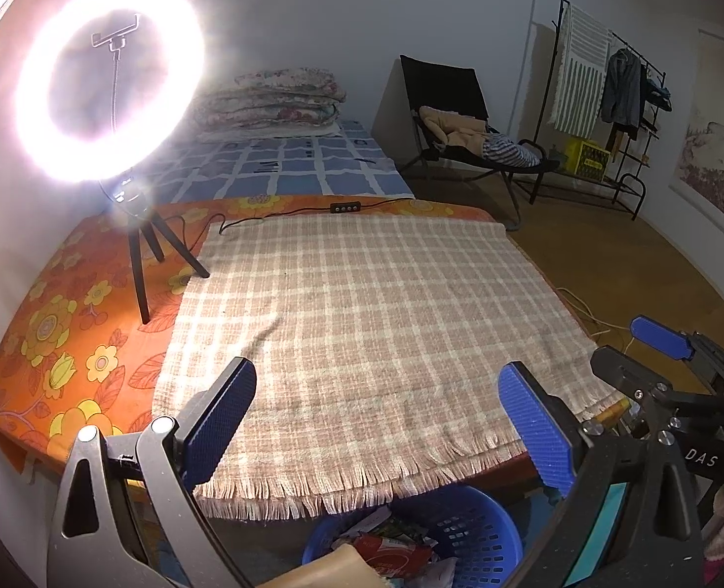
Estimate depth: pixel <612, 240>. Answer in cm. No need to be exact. roughly 147 cm
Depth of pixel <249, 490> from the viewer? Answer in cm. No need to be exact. roughly 24 cm
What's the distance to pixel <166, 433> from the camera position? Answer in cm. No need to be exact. roughly 6 cm
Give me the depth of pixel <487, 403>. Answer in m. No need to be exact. roughly 0.33 m
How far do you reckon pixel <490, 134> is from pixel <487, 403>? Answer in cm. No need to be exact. roughly 125 cm
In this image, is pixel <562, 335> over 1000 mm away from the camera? no
